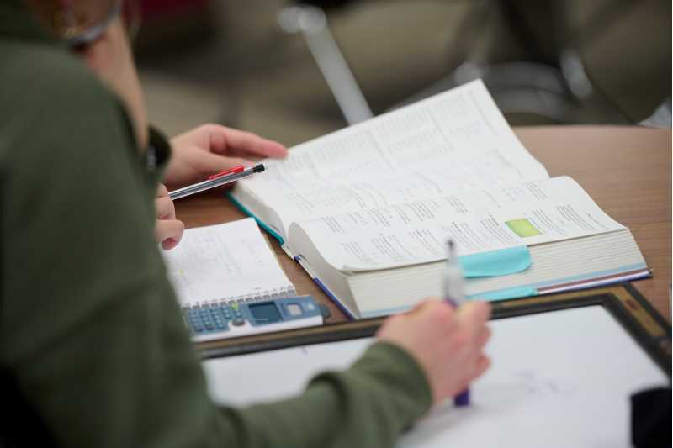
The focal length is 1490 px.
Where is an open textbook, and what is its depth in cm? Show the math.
Pixel: (436, 198)
Endpoints: (234, 192), (631, 235)
Apparent size = sqrt((631 - 234)^2 + (235 - 192)^2) = 399 px
Physical size ≈ 35.5 cm
Distance = focal length * physical size / apparent size = 1490 * 35.5 / 399 = 132.6 cm
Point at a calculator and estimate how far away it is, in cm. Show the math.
Pixel: (251, 318)
Endpoints: (186, 323), (327, 311)
Apparent size = sqrt((327 - 186)^2 + (323 - 311)^2) = 142 px
Physical size ≈ 11.3 cm
Distance = focal length * physical size / apparent size = 1490 * 11.3 / 142 = 118.6 cm
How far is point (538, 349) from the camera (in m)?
1.134
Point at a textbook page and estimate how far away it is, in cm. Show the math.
Pixel: (453, 222)
Endpoints: (291, 247), (617, 222)
Apparent size = sqrt((617 - 291)^2 + (247 - 222)^2) = 327 px
Physical size ≈ 28.2 cm
Distance = focal length * physical size / apparent size = 1490 * 28.2 / 327 = 128.5 cm
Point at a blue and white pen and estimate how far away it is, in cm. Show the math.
Pixel: (454, 299)
Endpoints: (449, 239), (463, 405)
Apparent size = sqrt((463 - 449)^2 + (405 - 239)^2) = 167 px
Physical size ≈ 11.9 cm
Distance = focal length * physical size / apparent size = 1490 * 11.9 / 167 = 106.2 cm
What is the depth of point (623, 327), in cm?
115.5
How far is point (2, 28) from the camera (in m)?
0.904
